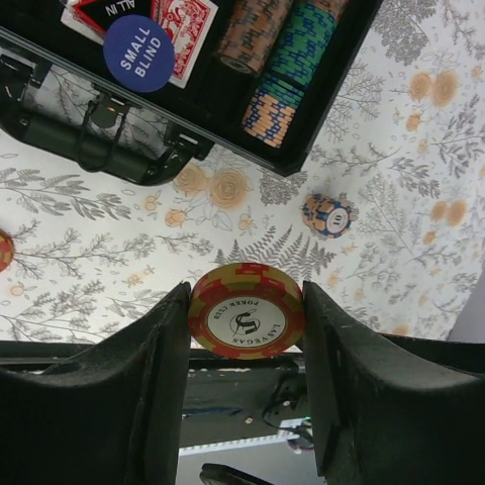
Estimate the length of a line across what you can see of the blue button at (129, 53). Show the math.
True size: about 4.7 cm
Edge pixels: (103, 53), (174, 53)
Size in the image = 174 - 103 = 71 px
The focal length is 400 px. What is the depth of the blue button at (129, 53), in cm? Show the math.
Distance = focal length * true size / size in the image = 400 * 4.7 / 71 = 26.5 cm
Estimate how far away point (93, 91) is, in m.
0.296
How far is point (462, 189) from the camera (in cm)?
54.5
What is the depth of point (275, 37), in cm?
30.5
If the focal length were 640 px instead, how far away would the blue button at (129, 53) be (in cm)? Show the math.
Distance = focal length * true size / size in the image = 640 * 4.7 / 71 = 42.4 cm
